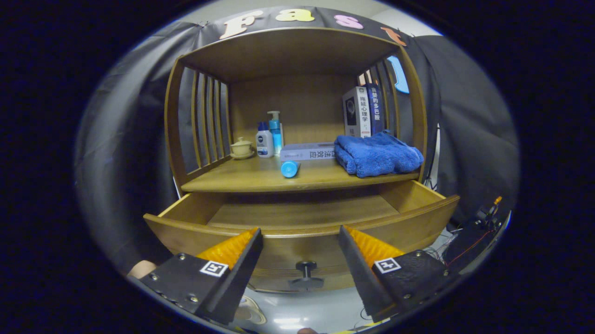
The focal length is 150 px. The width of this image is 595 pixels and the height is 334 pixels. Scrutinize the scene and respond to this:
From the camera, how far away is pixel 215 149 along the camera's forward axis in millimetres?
438

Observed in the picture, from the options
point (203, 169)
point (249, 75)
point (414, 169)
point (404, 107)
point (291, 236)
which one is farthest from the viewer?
point (404, 107)

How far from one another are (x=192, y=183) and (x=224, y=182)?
3.64 inches

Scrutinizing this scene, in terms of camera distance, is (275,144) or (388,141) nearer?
(388,141)

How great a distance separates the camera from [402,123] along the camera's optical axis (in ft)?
2.085

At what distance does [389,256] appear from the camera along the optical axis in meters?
0.076

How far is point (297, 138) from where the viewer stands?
0.587 meters

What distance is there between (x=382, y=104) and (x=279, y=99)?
38.5cm

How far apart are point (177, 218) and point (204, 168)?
20.4 cm

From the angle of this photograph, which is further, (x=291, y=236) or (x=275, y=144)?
(x=275, y=144)

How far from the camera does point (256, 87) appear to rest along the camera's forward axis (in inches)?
20.17

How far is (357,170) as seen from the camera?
0.265m

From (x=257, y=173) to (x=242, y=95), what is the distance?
436 mm

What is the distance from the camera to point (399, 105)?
59.6 centimetres

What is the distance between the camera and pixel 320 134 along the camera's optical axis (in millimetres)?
584

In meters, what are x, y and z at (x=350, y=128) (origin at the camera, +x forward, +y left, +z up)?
(0.500, -0.174, 0.181)

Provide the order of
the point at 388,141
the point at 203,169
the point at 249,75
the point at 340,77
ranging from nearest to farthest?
1. the point at 388,141
2. the point at 203,169
3. the point at 249,75
4. the point at 340,77

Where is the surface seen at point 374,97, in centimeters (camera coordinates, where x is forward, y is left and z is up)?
(36.5, -21.9, 26.3)

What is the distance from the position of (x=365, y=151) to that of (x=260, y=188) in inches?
8.14

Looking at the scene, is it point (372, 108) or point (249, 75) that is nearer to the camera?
point (372, 108)

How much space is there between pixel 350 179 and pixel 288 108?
43.6cm

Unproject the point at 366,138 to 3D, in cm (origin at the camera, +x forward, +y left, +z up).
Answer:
(37.4, -17.3, 10.7)

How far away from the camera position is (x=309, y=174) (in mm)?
311
